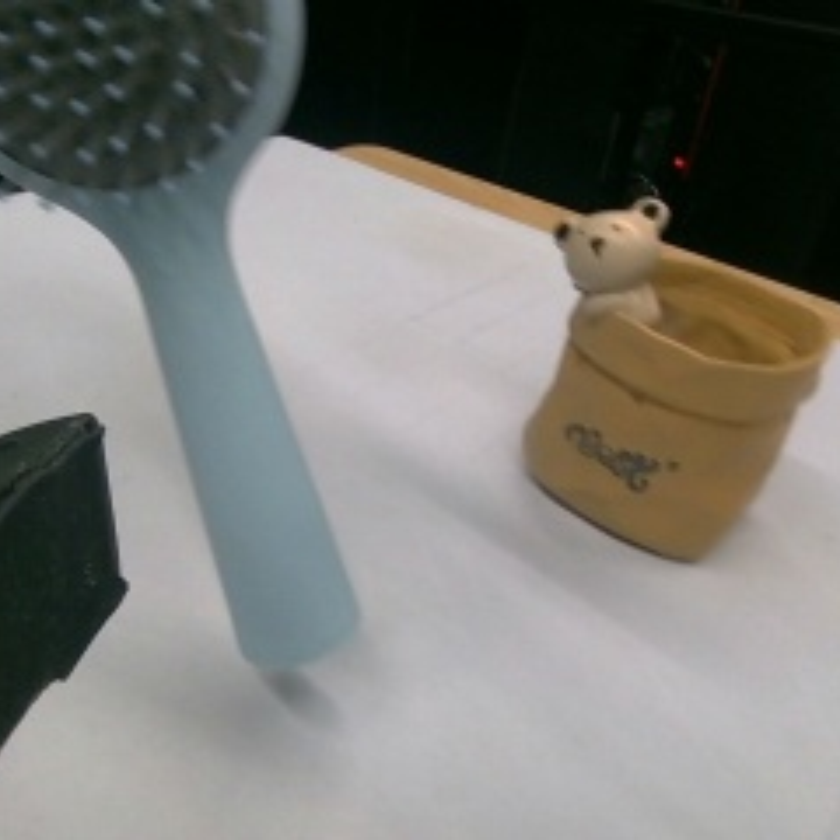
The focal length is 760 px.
The tan pot has a width of 72 millimeters.
In this photo, of the brush and the tan pot, the one closer to the camera is the brush.
